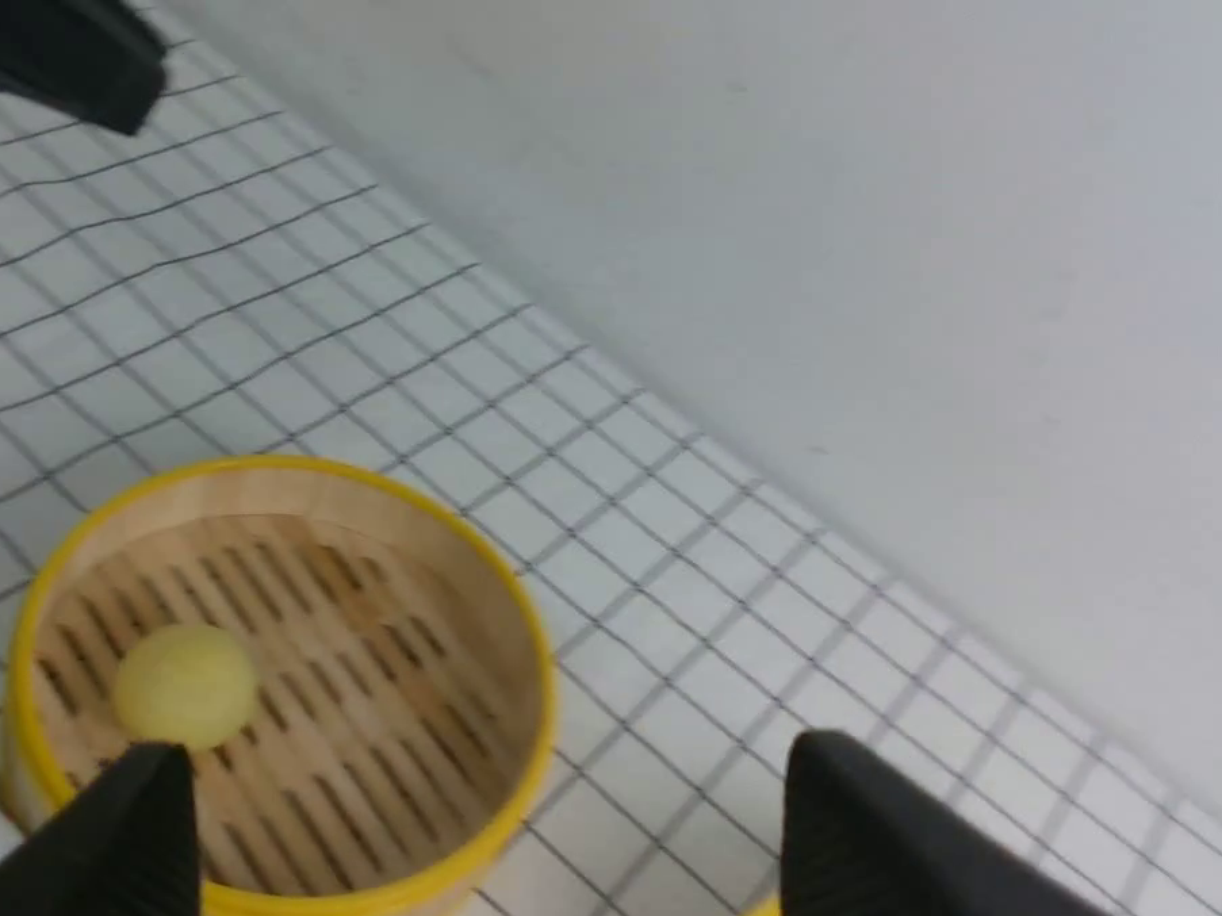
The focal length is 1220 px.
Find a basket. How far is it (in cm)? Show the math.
Location: (366, 789)
Edges: (73, 535), (485, 869)
Size in pixels = √((485 − 73)² + (869 − 535)²) = 530 px
Physical size ≈ 21.7 cm
Distance = focal length × physical size / size in pixels = 1220 × 21.7 / 530 = 50.0 cm
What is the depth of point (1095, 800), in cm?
65.5
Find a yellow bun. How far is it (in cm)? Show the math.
Location: (186, 674)
Edges: (118, 672), (255, 698)
Size in pixels = √((255 − 118)² + (698 − 672)²) = 139 px
Physical size ≈ 5.6 cm
Distance = focal length × physical size / size in pixels = 1220 × 5.6 / 139 = 49.2 cm
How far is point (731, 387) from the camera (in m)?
0.756
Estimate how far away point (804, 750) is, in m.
0.111
